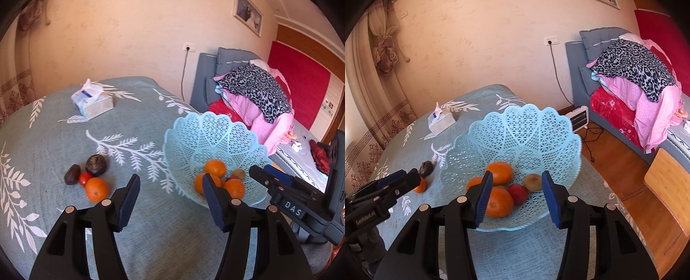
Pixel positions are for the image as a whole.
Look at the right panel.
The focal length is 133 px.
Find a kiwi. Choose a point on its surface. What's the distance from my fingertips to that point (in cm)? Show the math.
Where the fingertips would meet: pixel (517, 178), depth ~ 12.9 cm
Kiwi: pixel (532, 182), depth ~ 16.7 cm
Forward = object depth - fingertip depth = 16.7 - 12.9 = 3.8 cm
Right of the fingertips ~ 2.1 cm
Down from the fingertips ~ 1.8 cm
Distance = sqrt(forward**2 + right**2 + down**2) = sqrt(3.8**2 + 2.1**2 + 1.8**2) = 4.7 cm
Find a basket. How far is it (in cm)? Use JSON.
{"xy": [517, 112], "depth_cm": 25.2}
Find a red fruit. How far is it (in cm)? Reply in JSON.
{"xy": [519, 194], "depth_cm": 16.0}
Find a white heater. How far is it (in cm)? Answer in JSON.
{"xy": [579, 116], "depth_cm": 119.6}
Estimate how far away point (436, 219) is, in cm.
6.1
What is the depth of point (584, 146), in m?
1.123
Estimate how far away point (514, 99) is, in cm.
42.3
